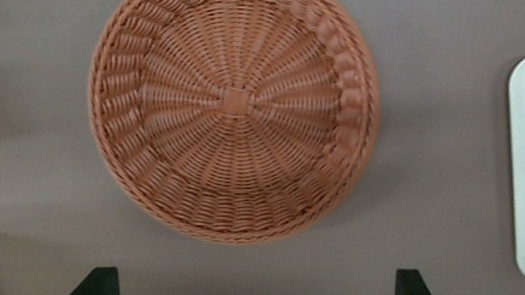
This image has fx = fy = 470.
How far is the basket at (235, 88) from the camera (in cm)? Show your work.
Real size ~ 29.1 cm
Edge pixels: (97, 145), (369, 54)
Size in pixels = sqrt((369 - 97)**2 + (145 - 54)**2) = 287 px
Depth = focal length * real size / size in pixels = 470 * 29.1 / 287 = 47.7 cm
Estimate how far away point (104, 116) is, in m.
0.481
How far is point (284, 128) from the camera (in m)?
0.510
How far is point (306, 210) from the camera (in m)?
0.491
